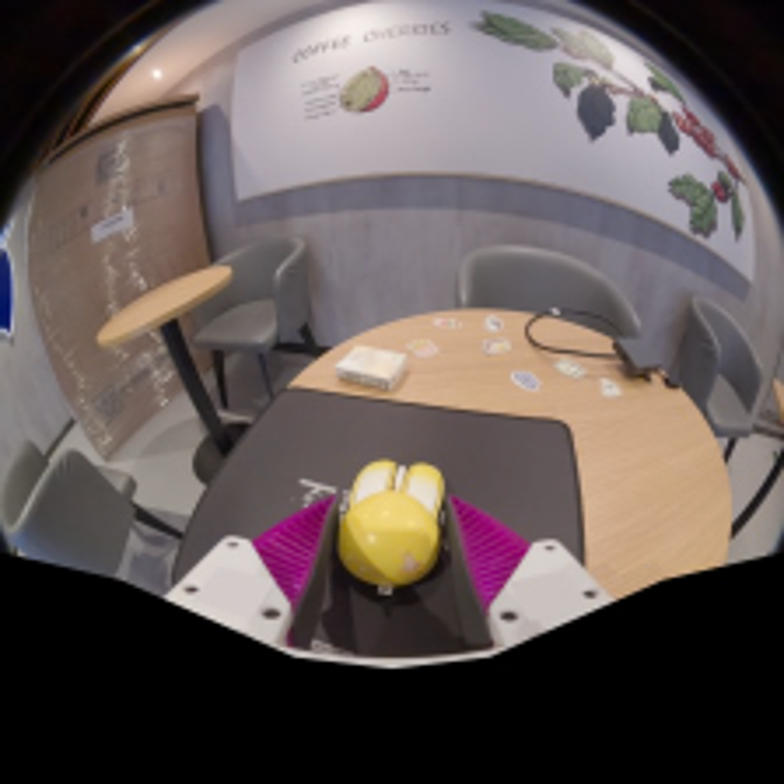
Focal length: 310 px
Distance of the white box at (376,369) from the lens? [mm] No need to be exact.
318 mm.

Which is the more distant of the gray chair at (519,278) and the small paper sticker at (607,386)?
The gray chair.

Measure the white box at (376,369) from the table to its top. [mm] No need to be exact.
18 mm.

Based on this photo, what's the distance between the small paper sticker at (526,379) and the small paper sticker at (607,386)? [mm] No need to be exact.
111 mm.

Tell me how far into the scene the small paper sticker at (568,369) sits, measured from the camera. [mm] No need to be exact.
335 mm.

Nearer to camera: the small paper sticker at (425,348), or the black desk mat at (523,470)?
The black desk mat.

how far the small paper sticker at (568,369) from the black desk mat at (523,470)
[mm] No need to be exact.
184 mm.

